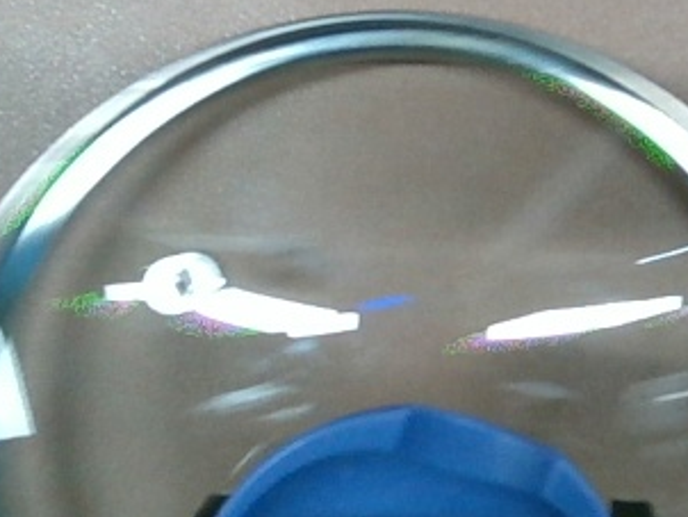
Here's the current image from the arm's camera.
(1) I'd like the distance from the camera to pixel 470,458. Tell me briefly.
Solution: About 4.9 inches.
(2) How far off is pixel 217,433 from whoever took this picture? Tell me briefly.
Solution: The depth is 7.6 inches.
(3) So how far away from us is pixel 486,474 in this picture? Tell me briefly.
Solution: 4.9 inches from the camera.
